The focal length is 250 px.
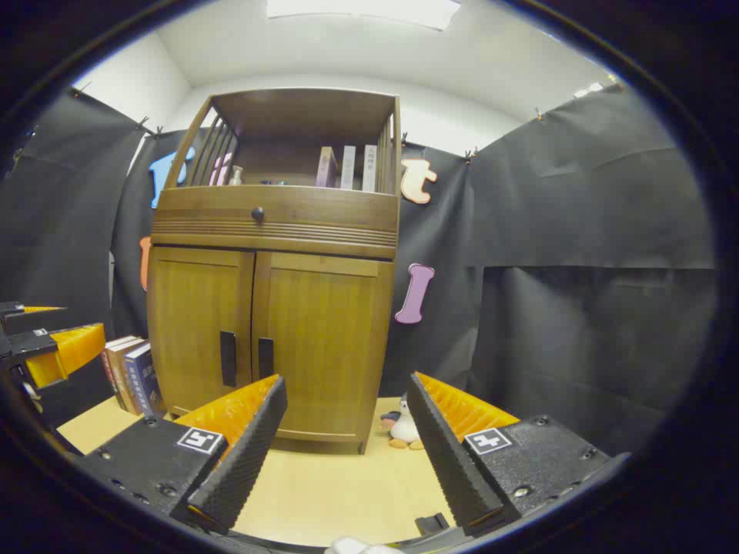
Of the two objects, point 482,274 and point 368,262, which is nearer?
point 368,262

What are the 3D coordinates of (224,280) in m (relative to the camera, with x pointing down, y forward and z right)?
(0.007, 0.434, -0.293)

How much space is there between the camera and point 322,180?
68.7 cm

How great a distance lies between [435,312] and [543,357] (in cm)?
58.3

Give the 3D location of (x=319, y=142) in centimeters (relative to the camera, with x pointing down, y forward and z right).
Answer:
(-62.2, 84.1, -19.0)

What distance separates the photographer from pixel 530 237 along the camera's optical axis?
772 millimetres

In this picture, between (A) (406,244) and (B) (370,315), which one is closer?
(B) (370,315)

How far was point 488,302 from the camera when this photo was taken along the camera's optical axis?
107.0cm

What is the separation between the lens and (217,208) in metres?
0.420

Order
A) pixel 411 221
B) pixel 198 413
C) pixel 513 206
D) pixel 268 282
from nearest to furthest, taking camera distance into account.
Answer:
pixel 198 413
pixel 268 282
pixel 513 206
pixel 411 221

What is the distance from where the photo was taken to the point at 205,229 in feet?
1.362

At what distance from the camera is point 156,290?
0.397 metres

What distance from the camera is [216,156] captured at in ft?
2.046

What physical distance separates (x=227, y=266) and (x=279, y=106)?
2.127 ft

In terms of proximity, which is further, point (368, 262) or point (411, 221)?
point (411, 221)

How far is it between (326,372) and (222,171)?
34.14 inches

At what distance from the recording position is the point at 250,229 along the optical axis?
17.20 inches

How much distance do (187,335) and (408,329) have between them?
912mm

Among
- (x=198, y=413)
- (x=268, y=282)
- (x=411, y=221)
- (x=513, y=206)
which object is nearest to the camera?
(x=198, y=413)

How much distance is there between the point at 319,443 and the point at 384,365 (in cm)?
59.0

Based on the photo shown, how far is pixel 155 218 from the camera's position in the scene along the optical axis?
377 mm

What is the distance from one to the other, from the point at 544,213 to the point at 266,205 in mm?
894

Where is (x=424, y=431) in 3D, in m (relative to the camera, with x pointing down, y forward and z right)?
(0.092, 0.104, 0.032)
